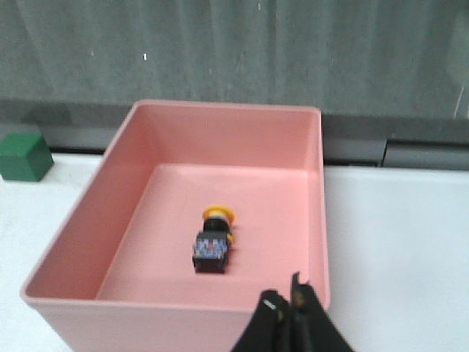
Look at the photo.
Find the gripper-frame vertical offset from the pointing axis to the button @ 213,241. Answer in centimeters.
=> down 13
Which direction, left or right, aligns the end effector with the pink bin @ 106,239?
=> left
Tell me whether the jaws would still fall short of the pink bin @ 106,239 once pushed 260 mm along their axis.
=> Yep
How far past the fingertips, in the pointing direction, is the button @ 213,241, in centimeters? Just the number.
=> 33
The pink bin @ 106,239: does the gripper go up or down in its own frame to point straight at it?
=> down
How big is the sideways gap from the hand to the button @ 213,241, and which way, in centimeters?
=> left 8
